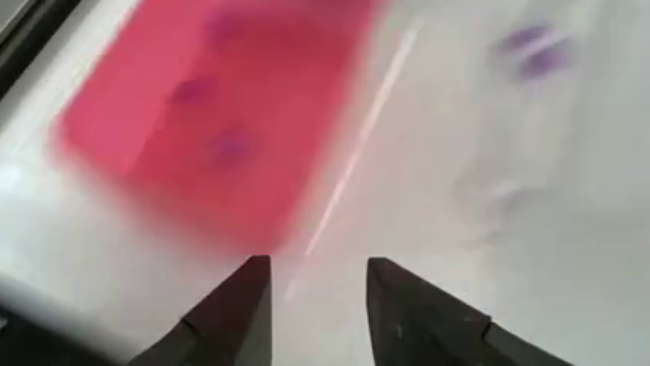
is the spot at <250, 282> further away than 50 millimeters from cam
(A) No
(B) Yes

(B) Yes

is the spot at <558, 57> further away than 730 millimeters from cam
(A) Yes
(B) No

(B) No

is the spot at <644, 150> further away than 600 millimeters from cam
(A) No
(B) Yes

(A) No

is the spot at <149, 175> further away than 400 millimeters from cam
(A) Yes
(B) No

(B) No

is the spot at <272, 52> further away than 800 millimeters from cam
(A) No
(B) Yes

(A) No

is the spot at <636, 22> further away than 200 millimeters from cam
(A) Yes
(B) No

(A) Yes

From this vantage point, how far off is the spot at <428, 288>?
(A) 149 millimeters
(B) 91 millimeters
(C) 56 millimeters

(B) 91 millimeters

